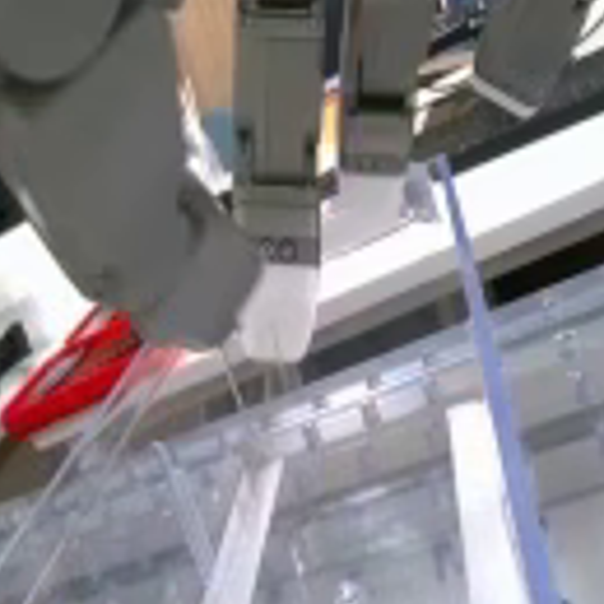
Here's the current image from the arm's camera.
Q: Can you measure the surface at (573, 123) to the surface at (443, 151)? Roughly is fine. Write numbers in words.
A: Five inches.
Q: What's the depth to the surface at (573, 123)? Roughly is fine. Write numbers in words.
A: Twenty-five inches.
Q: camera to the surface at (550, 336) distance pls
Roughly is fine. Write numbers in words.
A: Nine inches.
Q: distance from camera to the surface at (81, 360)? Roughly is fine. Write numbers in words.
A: Twenty-nine inches.
